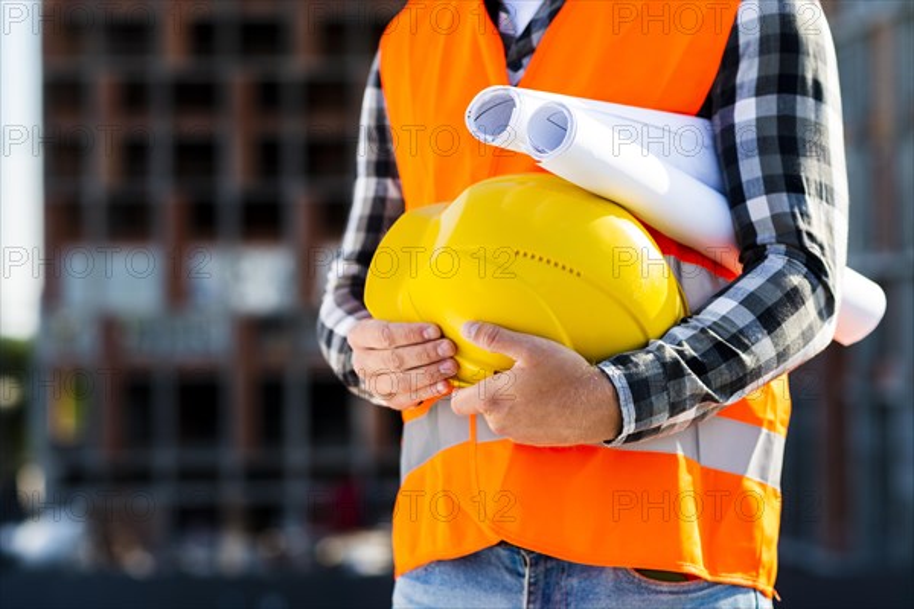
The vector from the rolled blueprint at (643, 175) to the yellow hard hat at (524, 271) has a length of fifteen centimetres.
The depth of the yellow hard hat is one hundred seventy centimetres.
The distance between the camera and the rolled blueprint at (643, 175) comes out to one hundred seventy-five centimetres.
